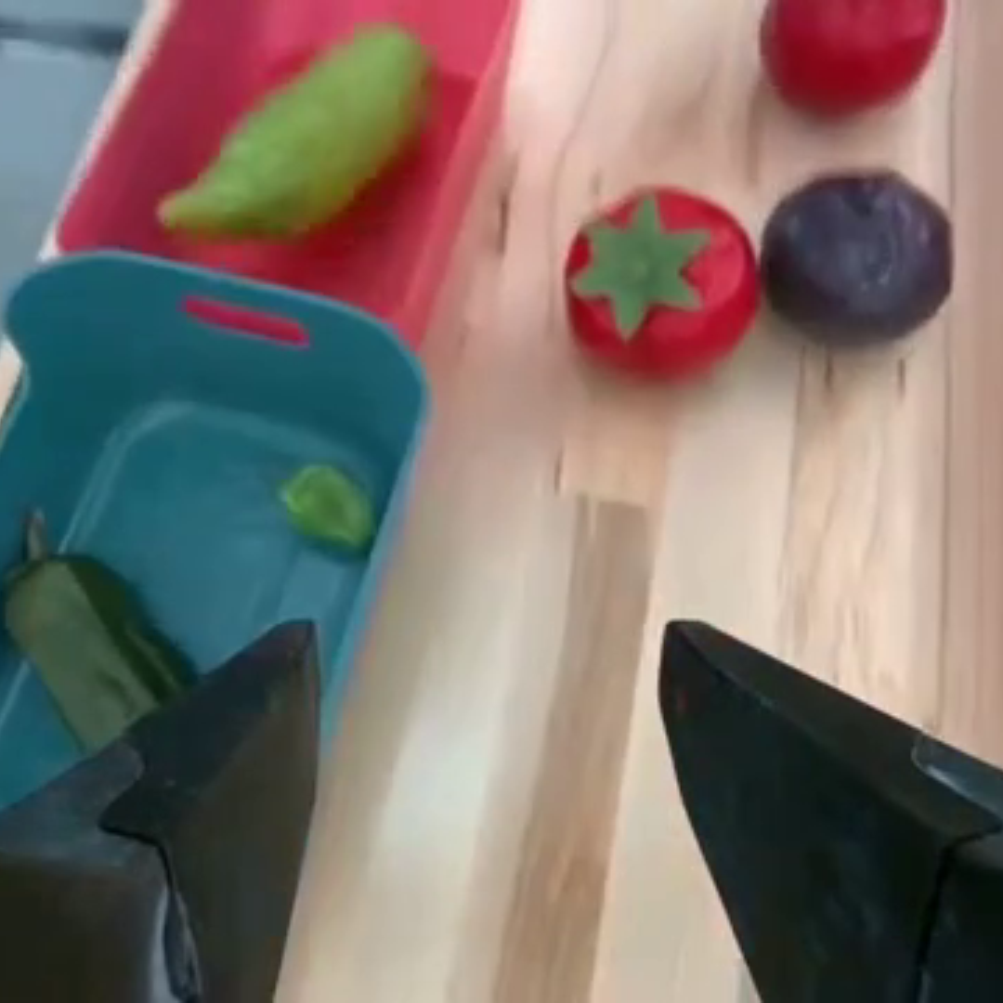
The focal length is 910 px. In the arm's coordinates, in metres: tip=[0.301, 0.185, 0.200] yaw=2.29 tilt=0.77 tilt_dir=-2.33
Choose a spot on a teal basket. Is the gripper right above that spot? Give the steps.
Teal basket: pixel (204, 307)
Where the gripper would land: (497, 820)
Offset right in the picture ≈ -0.088 m
Offset up in the picture ≈ 0.153 m
Picture right, in the arm's axes = (cos(yaw), sin(yaw)) = (cos(2.29), sin(2.29)) = (-0.659, 0.752)
Picture up, in the arm's axes = (-sin(yaw), cos(yaw)) = (-0.752, -0.659)
Move = offset right * picture right + offset up * picture up = -0.088 * (-0.659, 0.752) + 0.153 * (-0.752, -0.659) = (-0.057, -0.167) m
New position = tip + move = (0.301, 0.185) + (-0.057, -0.167) = (0.244, 0.018) m
Distance to move = sqrt((-0.057)^2 + (-0.167)^2) = 0.176 m
Lined up (within 0.02 m)? 0.176 >= 0.02, so no
